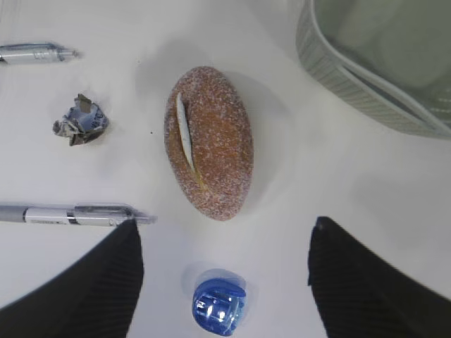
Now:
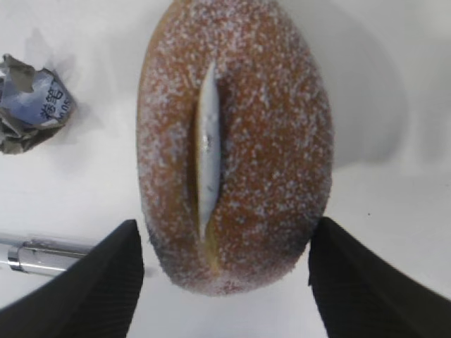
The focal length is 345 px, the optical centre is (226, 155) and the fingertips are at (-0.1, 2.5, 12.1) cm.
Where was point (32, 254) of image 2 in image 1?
[82, 212]
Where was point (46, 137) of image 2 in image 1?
[94, 138]
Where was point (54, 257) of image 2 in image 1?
[97, 212]
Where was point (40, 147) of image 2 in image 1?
[89, 146]
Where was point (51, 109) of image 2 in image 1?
[97, 123]
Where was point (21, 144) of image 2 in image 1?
[83, 139]
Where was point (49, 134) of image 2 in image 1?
[96, 136]
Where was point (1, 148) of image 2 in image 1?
[72, 140]
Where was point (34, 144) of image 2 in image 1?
[89, 140]
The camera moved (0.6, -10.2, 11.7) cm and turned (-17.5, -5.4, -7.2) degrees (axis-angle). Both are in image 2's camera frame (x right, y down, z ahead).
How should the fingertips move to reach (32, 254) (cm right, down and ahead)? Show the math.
Same point in image 1: (82, 212)
Lens distortion: small
Without the rotation = (82, 212) rotated by (17.5, 5.4, 7.2) degrees = (119, 90)
Parallax in y = 90 − 254 = -164 px
Pixels from centre = 90 − 155 = -65 px
Depth = (focal length × move down − pixels from centre × move ahead) ÷ parallax = (345 × (-10.2) − (-65) × 11.7) ÷ (-164) = (-3519 − (-760.5)) ÷ (-164) = -2758.5 ÷ (-164) = 16.8 cm
Right of the camera = (x − centre x) × depth ÷ focal length = (32 − 226) × 16.8 ÷ 345 = -9.4 cm
Down from the camera = (y − centre y) × depth ÷ focal length = (254 − 155) × 16.8 ÷ 345 = 4.8 cm
From the fingertips = (right, down, depth) − fingertips = (-9.4, 4.8, 16.8) − (-0.1, 2.5, 12.1) = (-9.3, 2.3, 4.7) cm
Between the fingers? no
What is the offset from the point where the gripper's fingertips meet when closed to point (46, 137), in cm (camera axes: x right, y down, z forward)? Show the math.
Same point in image 1: (94, 138)
Lens distortion: small
Without the rotation = (94, 138) rotated by (17.5, 5.4, 7.2) degrees = (132, 14)
Parallax in y = 14 − 137 = -123 px
Pixels from centre = 14 − 155 = -141 px
Depth = (focal length × move down − pixels from centre × move ahead) ÷ parallax = (345 × (-10.2) − (-141) × 11.7) ÷ (-123) = (-3519 − (-1649.7)) ÷ (-123) = -1869.3 ÷ (-123) = 15.2 cm
Right of the camera = (x − centre x) × depth ÷ focal length = (46 − 226) × 15.2 ÷ 345 = -7.9 cm
Down from the camera = (y − centre y) × depth ÷ focal length = (137 − 155) × 15.2 ÷ 345 = -0.8 cm
From the fingertips = (right, down, depth) − fingertips = (-7.9, -0.8, 15.2) − (-0.1, 2.5, 12.1) = (-7.8, -3.3, 3.1) cm
Between the fingers? no
